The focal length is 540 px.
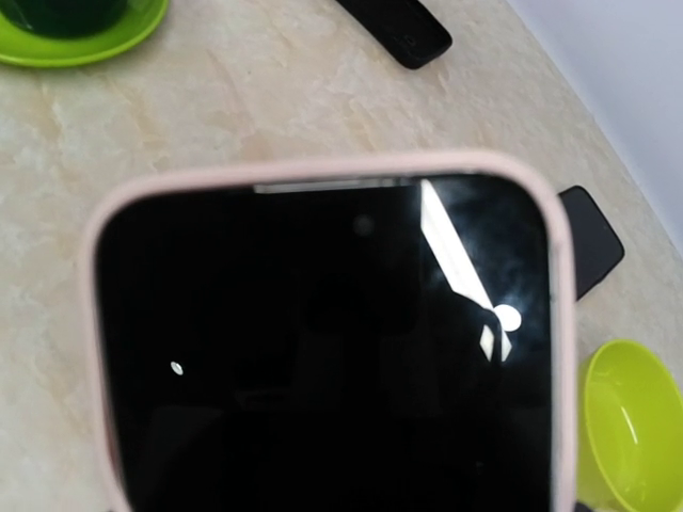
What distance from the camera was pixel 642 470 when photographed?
1.040 ft

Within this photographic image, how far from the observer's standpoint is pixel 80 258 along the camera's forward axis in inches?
9.31

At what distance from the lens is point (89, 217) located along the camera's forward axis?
24.7 cm

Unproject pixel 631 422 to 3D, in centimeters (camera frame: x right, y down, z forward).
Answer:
(20.2, 11.4, 33.7)

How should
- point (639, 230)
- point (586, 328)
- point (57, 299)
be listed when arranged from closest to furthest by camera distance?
point (57, 299) < point (586, 328) < point (639, 230)

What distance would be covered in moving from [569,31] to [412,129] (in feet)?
1.055

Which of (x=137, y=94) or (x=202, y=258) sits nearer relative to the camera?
(x=202, y=258)

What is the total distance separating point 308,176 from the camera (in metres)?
0.076

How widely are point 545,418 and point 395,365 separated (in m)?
0.025

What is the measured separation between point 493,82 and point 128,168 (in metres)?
0.344

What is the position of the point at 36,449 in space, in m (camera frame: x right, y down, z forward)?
(-0.120, 0.077, 0.194)

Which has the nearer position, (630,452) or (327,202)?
(327,202)

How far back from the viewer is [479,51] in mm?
490

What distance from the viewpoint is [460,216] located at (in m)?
0.075

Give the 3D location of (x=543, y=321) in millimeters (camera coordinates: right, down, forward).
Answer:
(30, 9, 76)

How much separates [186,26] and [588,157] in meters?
0.388

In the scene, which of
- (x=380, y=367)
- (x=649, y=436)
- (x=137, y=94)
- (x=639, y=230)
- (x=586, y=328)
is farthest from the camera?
(x=639, y=230)

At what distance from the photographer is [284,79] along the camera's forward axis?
34.9 cm

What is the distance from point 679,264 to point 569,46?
272 millimetres

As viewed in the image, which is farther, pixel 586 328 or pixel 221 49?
pixel 586 328

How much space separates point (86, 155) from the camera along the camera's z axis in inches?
10.21

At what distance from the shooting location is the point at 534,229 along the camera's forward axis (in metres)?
0.075
